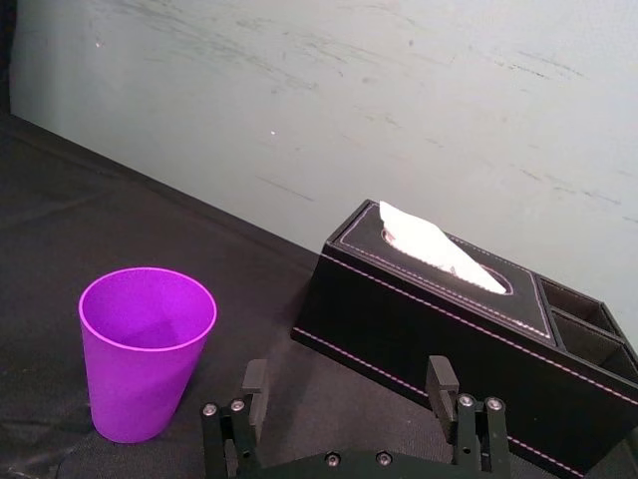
A gripper closing on the purple cup needs an opening of about 0.05 metres.
The z-distance from the camera to the purple cup is 0.17 metres.
From one end to the other, the purple cup is roughly 0.09 metres.
